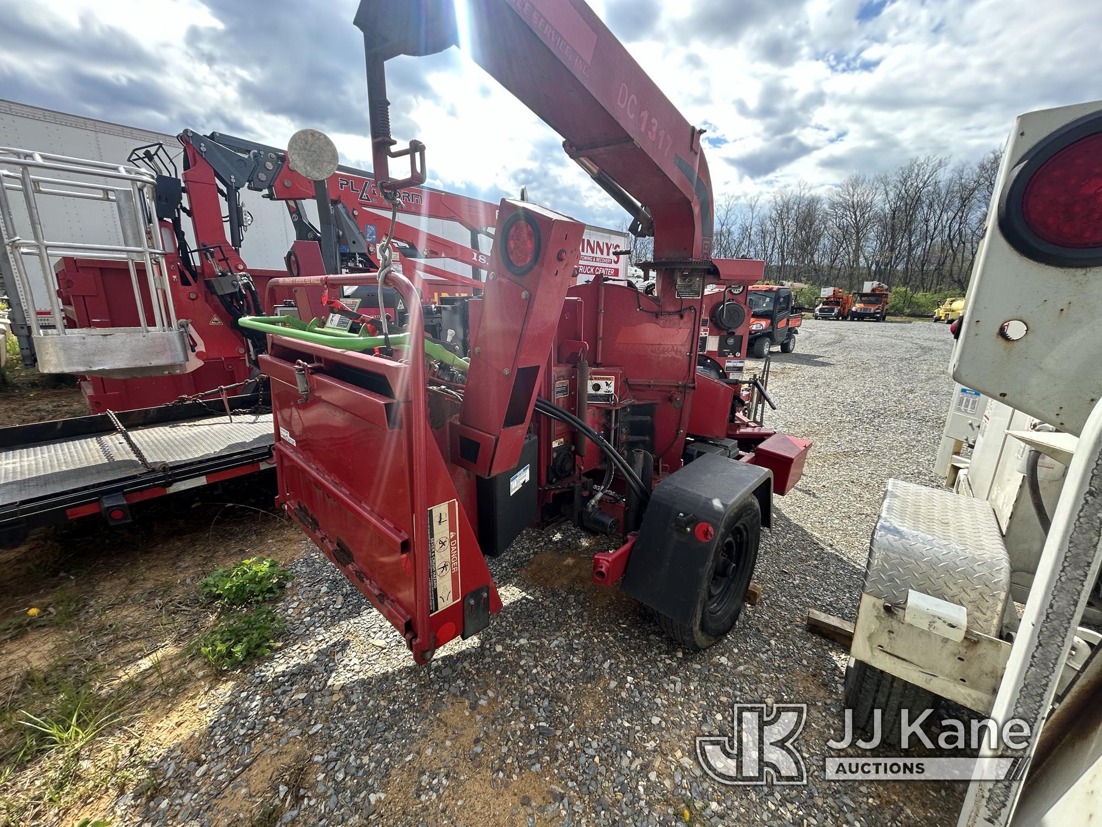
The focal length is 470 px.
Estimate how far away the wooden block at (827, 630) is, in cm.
292.8
